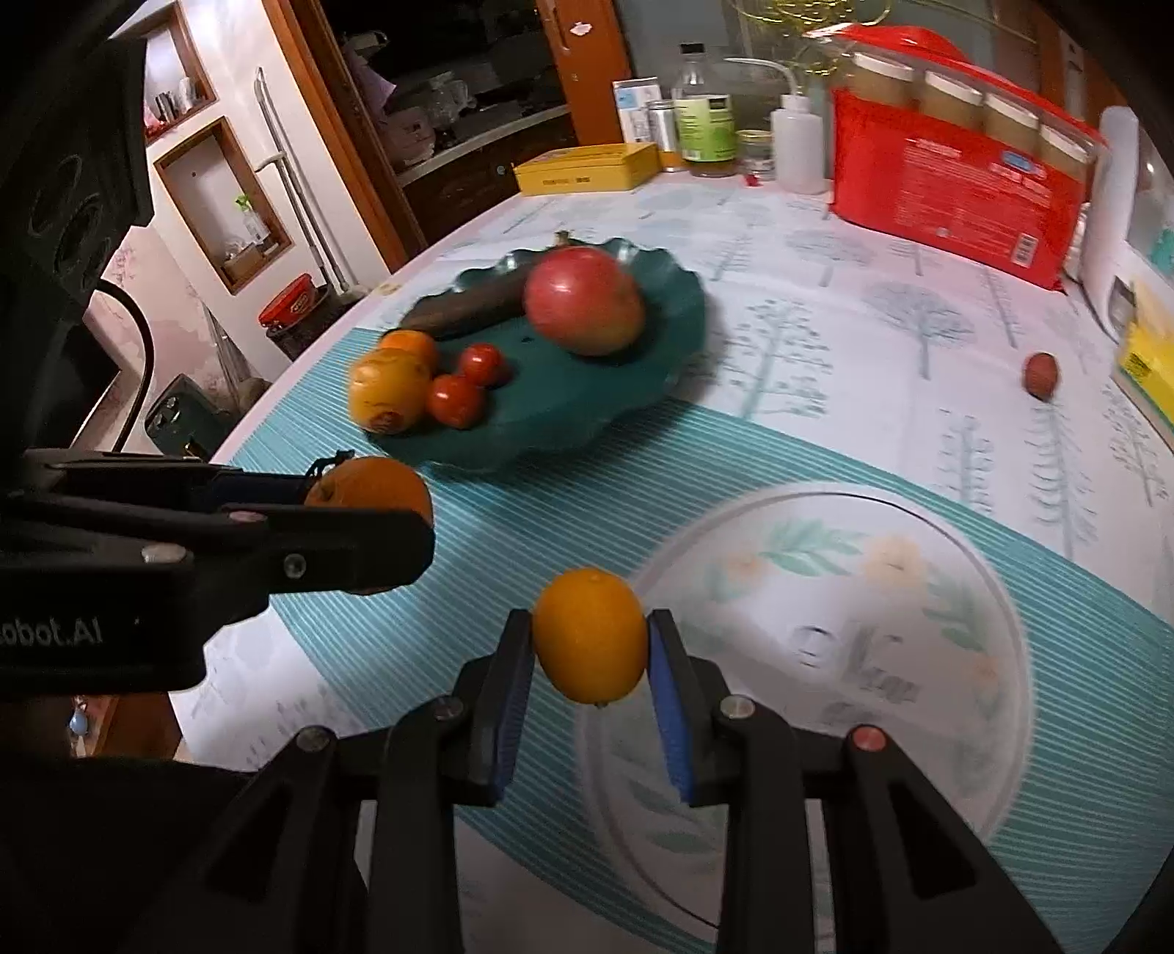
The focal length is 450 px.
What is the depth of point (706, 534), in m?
0.191
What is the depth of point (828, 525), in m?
0.180
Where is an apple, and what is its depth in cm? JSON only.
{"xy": [585, 303], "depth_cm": 21.8}
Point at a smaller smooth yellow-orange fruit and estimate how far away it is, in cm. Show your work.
Location: (588, 627)
Endpoints: (579, 568), (601, 704)
Apparent size = sqrt((601 - 579)^2 + (704 - 568)^2) = 138 px
Physical size: about 3.5 cm
Distance from the camera = focal length * physical size / apparent size = 450 * 3.5 / 138 = 11.4 cm
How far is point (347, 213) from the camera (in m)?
0.971
